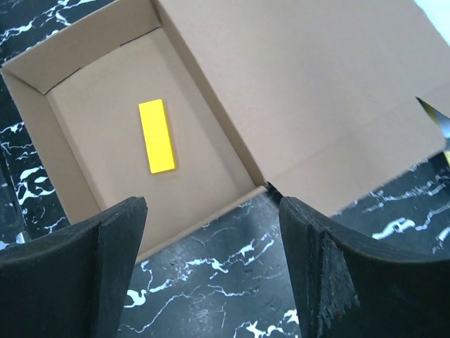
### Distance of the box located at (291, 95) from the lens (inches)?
~11.1 inches

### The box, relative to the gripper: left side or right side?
right

